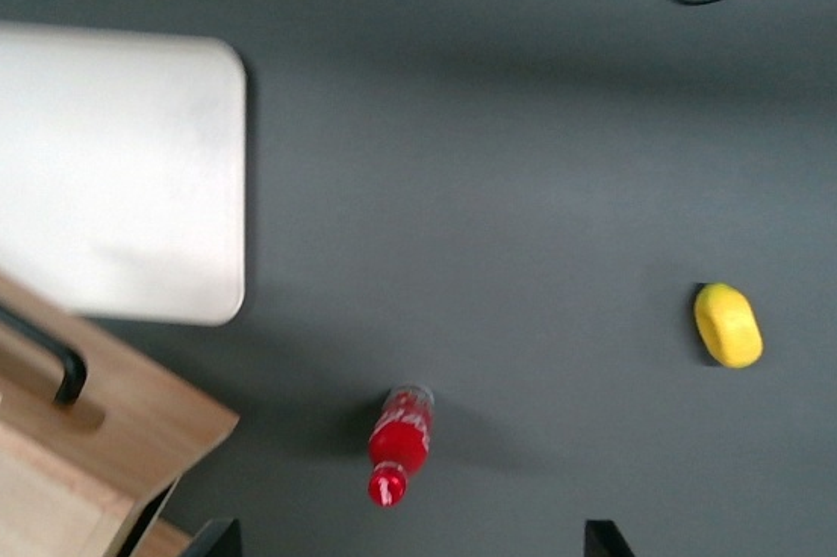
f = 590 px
**Give me a length estimate for the yellow lemon near (727, 323).**
I'd guess 3.3 inches.

**From the camera, how far is the black handle near (74, 368)?**
About 13.4 inches from the camera.

